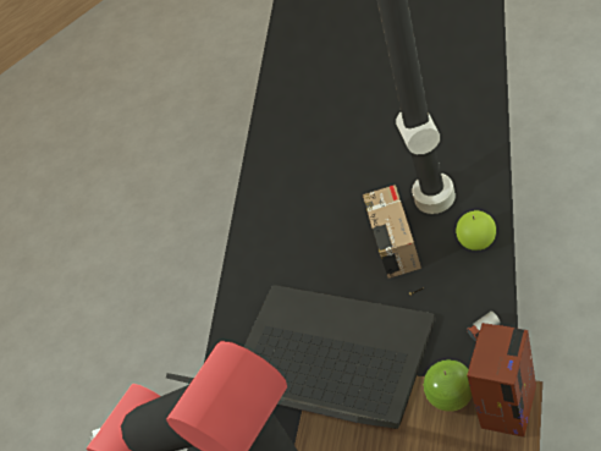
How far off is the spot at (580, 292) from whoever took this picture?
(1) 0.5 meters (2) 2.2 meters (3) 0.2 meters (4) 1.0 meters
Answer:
2
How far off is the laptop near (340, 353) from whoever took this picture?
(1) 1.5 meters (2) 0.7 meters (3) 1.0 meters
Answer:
1
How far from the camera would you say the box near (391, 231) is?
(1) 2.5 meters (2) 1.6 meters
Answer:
2
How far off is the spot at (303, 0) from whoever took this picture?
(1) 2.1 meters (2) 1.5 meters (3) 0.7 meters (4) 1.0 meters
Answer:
1
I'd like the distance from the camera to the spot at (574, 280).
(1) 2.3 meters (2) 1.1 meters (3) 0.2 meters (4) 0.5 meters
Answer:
1
